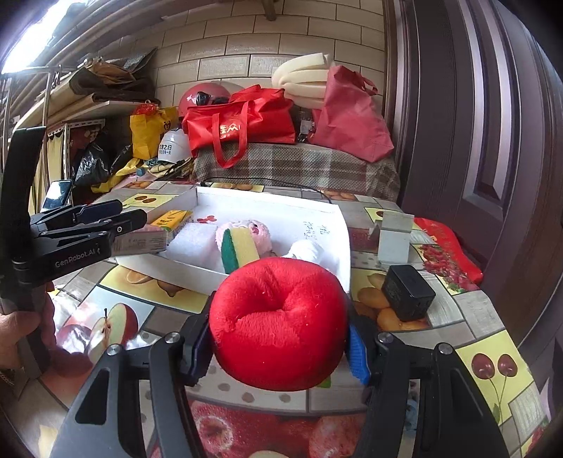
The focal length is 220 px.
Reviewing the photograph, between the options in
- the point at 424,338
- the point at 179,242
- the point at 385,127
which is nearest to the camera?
the point at 424,338

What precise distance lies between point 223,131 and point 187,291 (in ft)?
1.823

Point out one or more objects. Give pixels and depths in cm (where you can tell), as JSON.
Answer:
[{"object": "red packet", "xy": [447, 246]}, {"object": "red plush apple", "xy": [281, 323], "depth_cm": 8.2}, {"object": "black charger", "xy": [408, 296], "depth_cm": 18.3}, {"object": "small white stand", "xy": [393, 240], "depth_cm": 28.4}]

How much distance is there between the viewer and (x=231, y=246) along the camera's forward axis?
0.196m

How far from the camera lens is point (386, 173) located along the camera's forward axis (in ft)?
1.907

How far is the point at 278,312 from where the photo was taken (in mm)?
87

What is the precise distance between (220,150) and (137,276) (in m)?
0.517

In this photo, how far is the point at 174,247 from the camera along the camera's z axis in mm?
242

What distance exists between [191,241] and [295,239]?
147 millimetres

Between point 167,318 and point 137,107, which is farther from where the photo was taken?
point 137,107

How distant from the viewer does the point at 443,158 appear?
0.534 metres

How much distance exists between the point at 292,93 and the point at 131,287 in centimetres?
72.9

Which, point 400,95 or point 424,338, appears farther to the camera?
point 400,95

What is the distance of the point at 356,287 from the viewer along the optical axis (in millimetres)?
239

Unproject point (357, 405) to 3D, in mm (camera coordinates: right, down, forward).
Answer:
(56, 120, 114)

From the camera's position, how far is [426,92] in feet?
1.500

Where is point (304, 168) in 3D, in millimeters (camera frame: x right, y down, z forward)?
(76, -212, 637)

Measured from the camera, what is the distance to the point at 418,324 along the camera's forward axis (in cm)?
18.3
